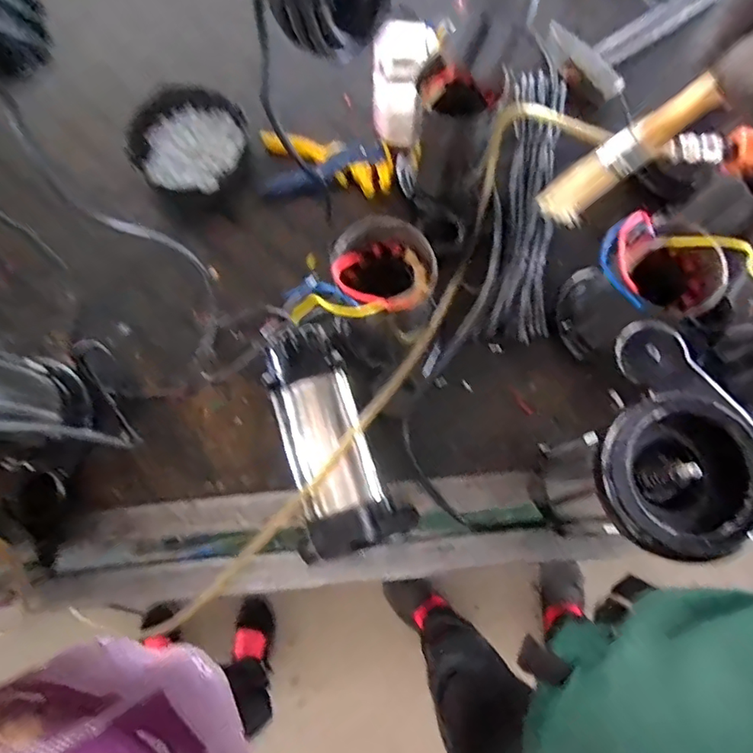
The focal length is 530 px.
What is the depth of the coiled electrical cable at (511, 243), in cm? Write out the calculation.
Edges: (535, 71), (437, 378)
True span: about 39.5 cm
Span in the image = sqrt((535 - 437)^2 + (378 - 71)^2) = 322 px
Distance from the camera = focal length * true span / span in the image = 530 * 39.5 / 322 = 65.0 cm
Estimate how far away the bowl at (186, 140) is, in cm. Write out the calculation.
Edges: (126, 140), (248, 140)
True span: about 15.6 cm
Span in the image = 248 - 126 = 122 px
Distance from the camera = focal length * true span / span in the image = 530 * 15.6 / 122 = 67.8 cm
